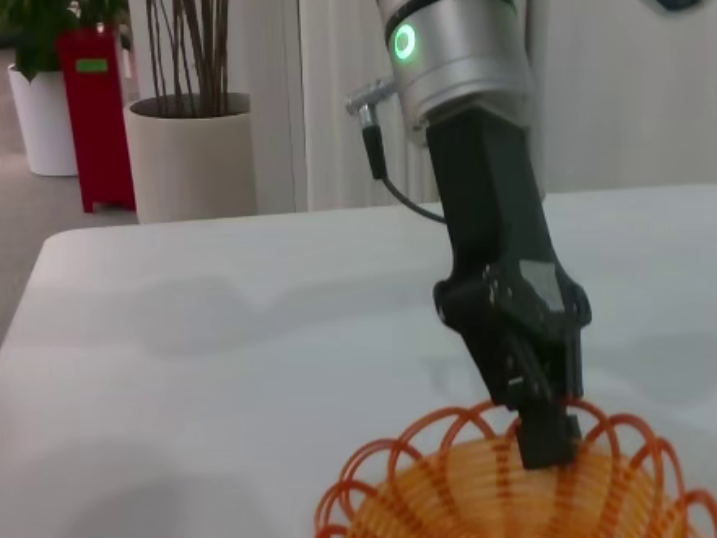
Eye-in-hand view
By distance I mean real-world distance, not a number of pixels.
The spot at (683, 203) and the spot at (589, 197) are 0.08 metres apart.
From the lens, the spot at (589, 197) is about 0.84 metres away.
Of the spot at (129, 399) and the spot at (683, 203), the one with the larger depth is the spot at (683, 203).
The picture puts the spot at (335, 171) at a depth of 1.82 metres.
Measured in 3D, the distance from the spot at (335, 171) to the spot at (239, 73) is 0.72 metres.
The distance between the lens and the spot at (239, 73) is 2.43 metres.
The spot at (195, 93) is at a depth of 2.56 metres.
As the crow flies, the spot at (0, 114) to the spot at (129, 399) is 4.37 metres.
